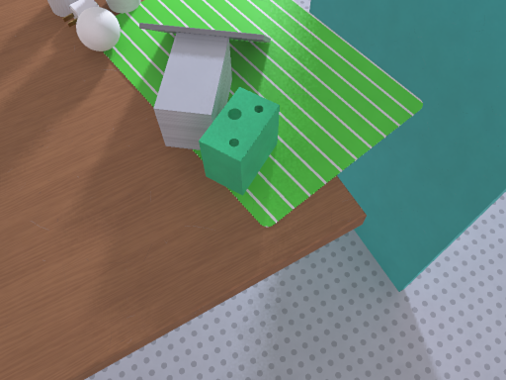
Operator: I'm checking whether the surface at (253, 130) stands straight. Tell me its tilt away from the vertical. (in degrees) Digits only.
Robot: 89
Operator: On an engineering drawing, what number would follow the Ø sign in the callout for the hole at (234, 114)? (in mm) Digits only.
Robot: 14
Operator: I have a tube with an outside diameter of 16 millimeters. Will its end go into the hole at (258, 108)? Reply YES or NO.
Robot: NO
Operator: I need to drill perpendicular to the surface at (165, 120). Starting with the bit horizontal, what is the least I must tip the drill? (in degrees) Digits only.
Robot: 0
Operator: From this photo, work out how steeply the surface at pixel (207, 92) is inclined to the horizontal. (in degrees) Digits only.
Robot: 0
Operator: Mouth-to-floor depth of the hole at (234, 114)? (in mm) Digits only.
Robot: 8
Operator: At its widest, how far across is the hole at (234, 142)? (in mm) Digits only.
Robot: 10
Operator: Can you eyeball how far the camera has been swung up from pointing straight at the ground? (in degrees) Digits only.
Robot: 28
